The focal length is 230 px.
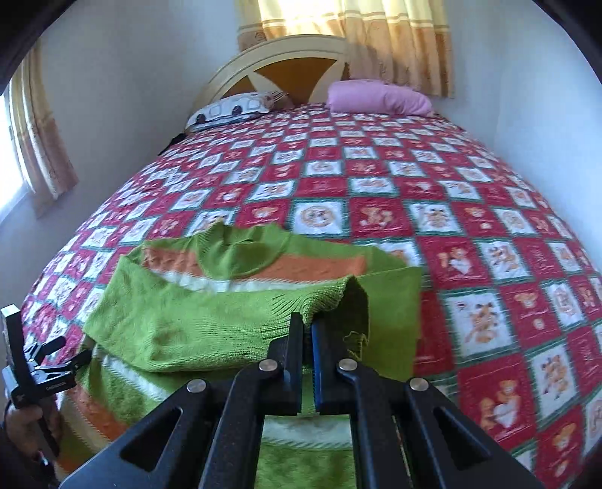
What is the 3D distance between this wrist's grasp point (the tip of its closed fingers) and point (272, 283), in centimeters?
13.3

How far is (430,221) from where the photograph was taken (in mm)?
313

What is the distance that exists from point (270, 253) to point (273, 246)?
1.2 centimetres

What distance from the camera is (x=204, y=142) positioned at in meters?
0.879

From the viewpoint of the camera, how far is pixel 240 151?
2.161ft

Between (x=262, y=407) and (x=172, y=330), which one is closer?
(x=262, y=407)

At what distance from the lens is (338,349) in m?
0.087

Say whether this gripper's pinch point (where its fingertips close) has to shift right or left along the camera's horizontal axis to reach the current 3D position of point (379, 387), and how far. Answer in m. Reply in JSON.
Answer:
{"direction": "right", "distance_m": 0.023}

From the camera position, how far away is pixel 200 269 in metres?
0.287

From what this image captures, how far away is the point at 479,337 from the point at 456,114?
72.46 inches

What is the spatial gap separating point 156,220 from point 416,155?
0.620 m

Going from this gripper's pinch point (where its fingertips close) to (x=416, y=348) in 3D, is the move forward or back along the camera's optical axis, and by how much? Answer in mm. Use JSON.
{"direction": "forward", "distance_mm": 52}

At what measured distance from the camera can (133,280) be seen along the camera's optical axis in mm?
273

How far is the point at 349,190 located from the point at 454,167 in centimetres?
30.3

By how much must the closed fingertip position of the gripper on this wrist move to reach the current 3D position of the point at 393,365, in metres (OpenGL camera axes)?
(0.071, -0.050, -0.032)

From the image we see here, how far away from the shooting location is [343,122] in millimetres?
809

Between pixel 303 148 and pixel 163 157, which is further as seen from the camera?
pixel 163 157

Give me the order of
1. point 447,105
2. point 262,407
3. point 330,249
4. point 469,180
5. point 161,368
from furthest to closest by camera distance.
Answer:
point 447,105
point 469,180
point 330,249
point 161,368
point 262,407

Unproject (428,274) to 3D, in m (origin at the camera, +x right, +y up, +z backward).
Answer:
(0.148, -0.019, -0.245)

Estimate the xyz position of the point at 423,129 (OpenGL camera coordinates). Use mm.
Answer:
(462, 493, -702)

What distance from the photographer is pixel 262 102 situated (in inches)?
42.30

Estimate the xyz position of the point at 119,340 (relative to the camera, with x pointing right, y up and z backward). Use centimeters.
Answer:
(-22.6, -10.2, -20.5)

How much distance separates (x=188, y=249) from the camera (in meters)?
0.312

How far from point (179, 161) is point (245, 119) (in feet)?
1.912

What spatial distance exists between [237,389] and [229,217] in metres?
0.347

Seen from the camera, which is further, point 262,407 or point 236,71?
point 236,71

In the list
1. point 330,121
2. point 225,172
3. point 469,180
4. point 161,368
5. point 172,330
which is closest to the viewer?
point 161,368
